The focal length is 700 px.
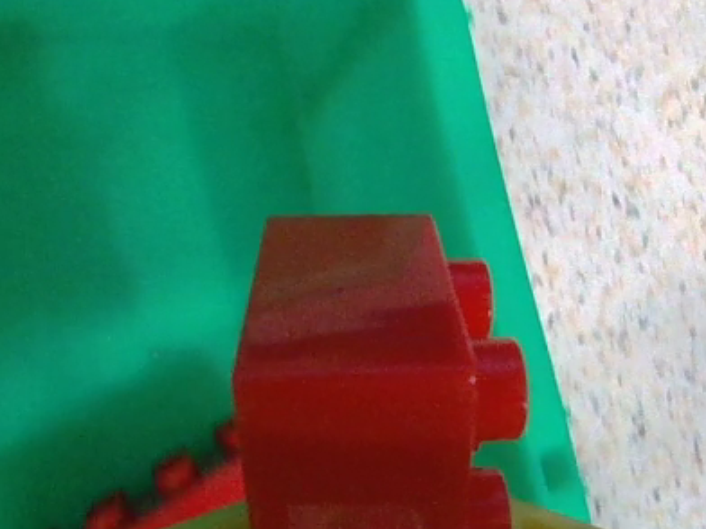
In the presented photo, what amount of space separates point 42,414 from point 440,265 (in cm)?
12.6

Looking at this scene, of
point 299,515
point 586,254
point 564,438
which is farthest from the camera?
point 586,254

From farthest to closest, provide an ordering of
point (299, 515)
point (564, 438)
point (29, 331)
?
point (29, 331) > point (564, 438) > point (299, 515)

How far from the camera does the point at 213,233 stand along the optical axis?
0.179m

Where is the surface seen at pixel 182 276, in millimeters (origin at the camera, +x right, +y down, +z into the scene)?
(-42, 3, 176)

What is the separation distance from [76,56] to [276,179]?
0.187 feet

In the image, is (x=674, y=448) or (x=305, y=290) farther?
(x=674, y=448)

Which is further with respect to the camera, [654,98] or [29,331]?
[654,98]

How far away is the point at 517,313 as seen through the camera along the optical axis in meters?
0.119

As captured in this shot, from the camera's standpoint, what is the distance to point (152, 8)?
17.1cm

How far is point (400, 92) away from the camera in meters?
0.130

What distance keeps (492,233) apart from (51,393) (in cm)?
10.9

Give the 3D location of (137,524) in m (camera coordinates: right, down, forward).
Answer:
(-0.045, 0.055, 0.148)

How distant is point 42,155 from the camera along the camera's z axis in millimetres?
170

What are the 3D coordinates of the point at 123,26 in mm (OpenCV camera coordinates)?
(-57, -59, 176)

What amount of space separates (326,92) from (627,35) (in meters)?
0.125

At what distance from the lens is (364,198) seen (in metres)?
0.157

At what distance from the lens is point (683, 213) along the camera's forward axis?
0.230 metres

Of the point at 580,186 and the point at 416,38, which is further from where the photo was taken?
the point at 580,186

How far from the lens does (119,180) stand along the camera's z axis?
175 mm

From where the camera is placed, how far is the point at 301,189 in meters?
0.187
